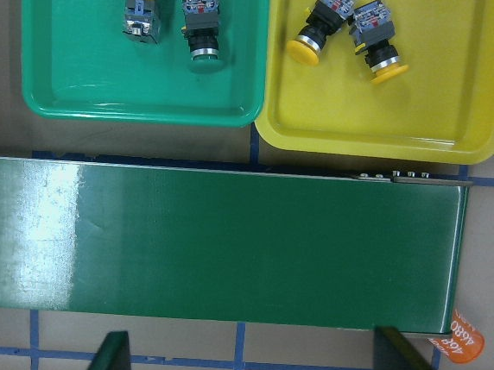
**Gripper-to-green tray at (72, 90) alignment offset, please.**
Left 0.171 m, up 0.137 m.

**how much do we translate the arm in the plane at right angles to the fingers to target the yellow tray at (425, 116)**
Right 0.212 m, up 0.111 m.

**What is the depth gap between the gripper fingertips and the belt, along the approach direction only?**
Approximately 0.229 m.

